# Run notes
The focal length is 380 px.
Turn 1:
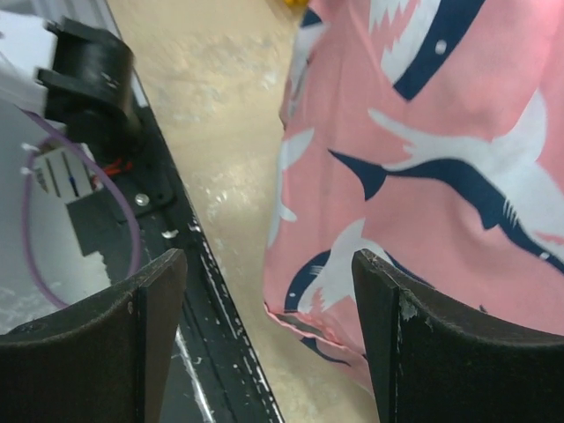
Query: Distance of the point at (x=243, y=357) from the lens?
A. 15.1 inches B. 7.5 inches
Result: A
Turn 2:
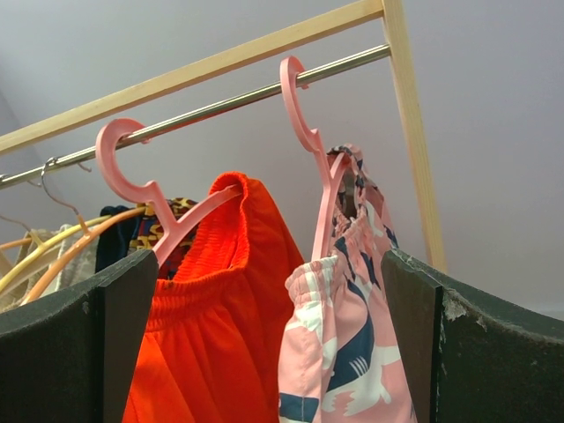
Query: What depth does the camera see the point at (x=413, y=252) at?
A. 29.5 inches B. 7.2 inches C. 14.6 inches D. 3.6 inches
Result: A
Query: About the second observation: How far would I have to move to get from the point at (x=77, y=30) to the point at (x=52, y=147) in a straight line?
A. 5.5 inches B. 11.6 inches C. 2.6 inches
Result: B
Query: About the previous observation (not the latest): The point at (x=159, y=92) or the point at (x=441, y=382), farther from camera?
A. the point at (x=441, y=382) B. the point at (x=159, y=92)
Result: B
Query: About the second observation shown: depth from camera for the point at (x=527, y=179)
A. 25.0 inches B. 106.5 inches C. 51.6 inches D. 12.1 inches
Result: A
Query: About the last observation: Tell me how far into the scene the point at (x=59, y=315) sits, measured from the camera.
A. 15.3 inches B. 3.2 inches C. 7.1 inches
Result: B
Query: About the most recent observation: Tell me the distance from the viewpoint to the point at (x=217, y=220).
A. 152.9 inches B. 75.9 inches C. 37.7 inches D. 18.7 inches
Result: D
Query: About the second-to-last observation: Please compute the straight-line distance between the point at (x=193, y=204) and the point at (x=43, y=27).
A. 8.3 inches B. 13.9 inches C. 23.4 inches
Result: A
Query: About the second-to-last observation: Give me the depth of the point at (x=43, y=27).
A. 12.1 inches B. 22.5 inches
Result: A
